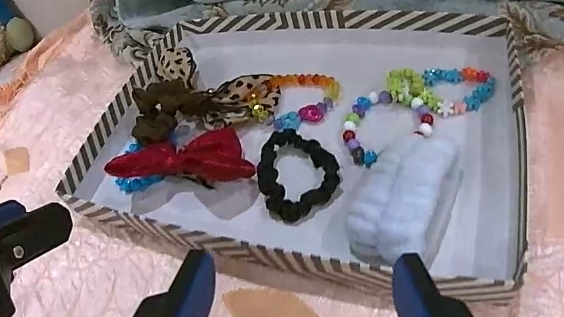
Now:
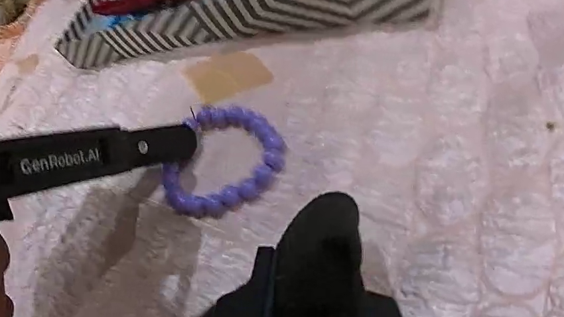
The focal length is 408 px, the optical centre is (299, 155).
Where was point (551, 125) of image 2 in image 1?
out of view
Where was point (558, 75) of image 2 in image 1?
out of view
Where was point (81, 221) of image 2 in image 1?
out of view
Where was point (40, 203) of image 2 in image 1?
out of view
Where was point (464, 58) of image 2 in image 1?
out of view
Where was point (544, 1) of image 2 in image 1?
out of view
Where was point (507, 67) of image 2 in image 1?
out of view
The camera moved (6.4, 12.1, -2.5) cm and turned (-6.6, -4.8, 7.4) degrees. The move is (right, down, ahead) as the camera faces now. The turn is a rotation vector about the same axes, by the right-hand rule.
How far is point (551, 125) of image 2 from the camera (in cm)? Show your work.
In image 1: out of view, so can't triangulate
Depth ≈ 14.8 cm
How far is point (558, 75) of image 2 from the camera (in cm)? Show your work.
In image 1: out of view, so can't triangulate
Depth ≈ 15.8 cm
